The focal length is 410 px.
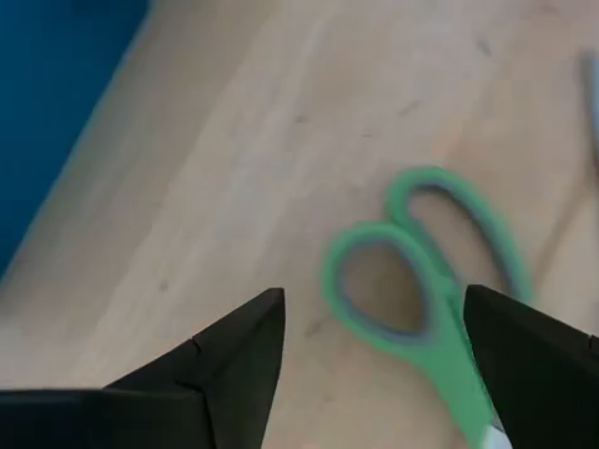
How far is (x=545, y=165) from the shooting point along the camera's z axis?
0.485 feet

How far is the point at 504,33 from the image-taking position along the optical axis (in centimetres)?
15.3

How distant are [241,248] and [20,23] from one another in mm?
98

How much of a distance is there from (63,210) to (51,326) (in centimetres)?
4.7

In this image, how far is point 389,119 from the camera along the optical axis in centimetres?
15.7

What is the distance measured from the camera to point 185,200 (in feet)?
0.544

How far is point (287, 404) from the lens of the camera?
0.508ft

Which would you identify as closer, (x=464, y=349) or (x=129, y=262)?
(x=464, y=349)

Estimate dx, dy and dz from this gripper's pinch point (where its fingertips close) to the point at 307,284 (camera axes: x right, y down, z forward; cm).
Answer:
(-1.6, 0.3, 4.9)

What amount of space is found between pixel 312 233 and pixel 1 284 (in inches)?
5.05

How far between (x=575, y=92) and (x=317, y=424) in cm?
16.3

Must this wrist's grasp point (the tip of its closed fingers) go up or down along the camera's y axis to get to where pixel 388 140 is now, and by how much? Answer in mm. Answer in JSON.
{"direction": "up", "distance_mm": 53}

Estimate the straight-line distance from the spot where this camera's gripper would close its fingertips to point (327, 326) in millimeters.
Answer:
51

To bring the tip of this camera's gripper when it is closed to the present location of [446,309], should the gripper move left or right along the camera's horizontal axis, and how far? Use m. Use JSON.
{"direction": "right", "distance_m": 0.032}

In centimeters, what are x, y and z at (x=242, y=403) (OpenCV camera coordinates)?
(-1.0, 3.2, 7.4)

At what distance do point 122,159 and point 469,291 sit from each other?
14.2 cm

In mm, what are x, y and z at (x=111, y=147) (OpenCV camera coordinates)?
(-76, -31, 172)

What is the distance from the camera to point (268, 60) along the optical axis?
0.165 metres

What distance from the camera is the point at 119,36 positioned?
16.6cm

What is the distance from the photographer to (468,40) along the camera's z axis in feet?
0.509

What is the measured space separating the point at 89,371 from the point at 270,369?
4.37 inches

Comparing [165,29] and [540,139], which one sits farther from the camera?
[165,29]

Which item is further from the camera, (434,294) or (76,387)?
(76,387)

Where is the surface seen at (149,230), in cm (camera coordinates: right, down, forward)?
(-5.9, 0.2, 16.7)

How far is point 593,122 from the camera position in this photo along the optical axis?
0.146m
